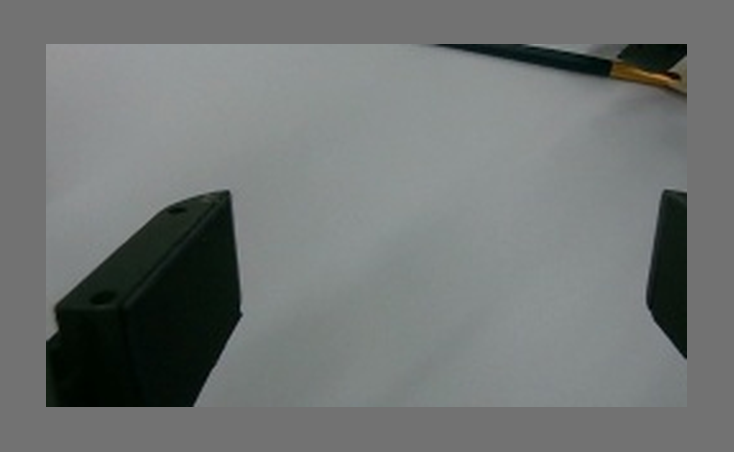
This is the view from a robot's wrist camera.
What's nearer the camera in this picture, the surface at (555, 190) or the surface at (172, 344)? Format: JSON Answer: {"answer": "surface at (172, 344)"}
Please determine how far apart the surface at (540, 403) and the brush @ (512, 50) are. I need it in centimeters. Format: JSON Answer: {"answer_cm": 16.6}
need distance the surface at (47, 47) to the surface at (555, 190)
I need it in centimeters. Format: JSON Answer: {"answer_cm": 23.1}
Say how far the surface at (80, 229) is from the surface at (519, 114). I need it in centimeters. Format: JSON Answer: {"answer_cm": 18.6}
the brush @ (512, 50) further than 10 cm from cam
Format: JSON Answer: {"answer": true}
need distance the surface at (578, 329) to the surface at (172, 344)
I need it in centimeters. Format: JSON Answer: {"answer_cm": 16.1}
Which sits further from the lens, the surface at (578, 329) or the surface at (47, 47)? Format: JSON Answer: {"answer": "surface at (47, 47)"}
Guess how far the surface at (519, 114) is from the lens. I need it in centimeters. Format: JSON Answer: {"answer_cm": 24.9}
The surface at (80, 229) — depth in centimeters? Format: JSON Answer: {"answer_cm": 20.6}
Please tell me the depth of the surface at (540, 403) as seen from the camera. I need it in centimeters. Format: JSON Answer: {"answer_cm": 18.7}
